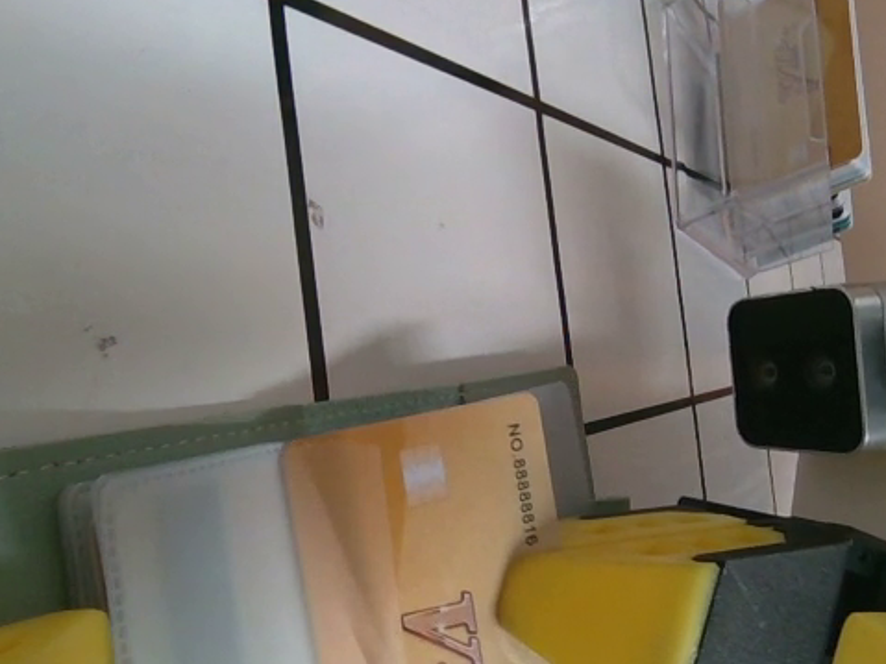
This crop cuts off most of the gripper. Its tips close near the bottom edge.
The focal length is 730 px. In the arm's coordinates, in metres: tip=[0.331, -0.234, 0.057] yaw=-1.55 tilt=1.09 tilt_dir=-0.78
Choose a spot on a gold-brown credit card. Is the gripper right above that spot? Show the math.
Gold-brown credit card: at (415, 616)
Where the gripper would land: (266, 622)
Gap right in the image ≈ 0.029 m
Gap up in the image ≈ -0.002 m
Image right, in the arm's axes = (cos(yaw), sin(yaw)) = (cos(-1.55), sin(-1.55)) = (0.021, -1.000)
Image up, in the arm's axes = (-sin(yaw), cos(yaw)) = (1.000, 0.021)
Move = gap right × image right + gap up × image up = 0.029 × (0.021, -1.000) + (-0.002) × (1.000, 0.021) = (-0.001, -0.029) m
New position = tip + move = (0.331, -0.234) + (-0.001, -0.029) = (0.330, -0.263) m
Length of the move = √((-0.001)² + (-0.029)²) = 0.029 m
Lined up (within 0.02 m)? 0.029 ≥ 0.02, so no
